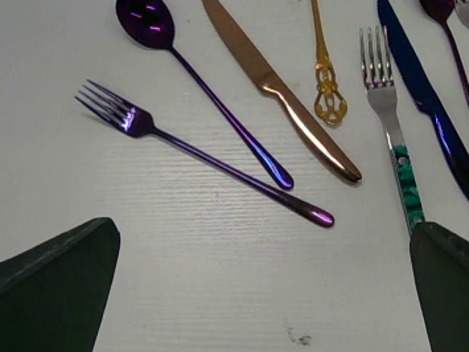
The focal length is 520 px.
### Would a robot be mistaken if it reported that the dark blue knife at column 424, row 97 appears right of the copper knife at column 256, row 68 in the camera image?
no

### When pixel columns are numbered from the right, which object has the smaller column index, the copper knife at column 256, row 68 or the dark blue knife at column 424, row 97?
the dark blue knife

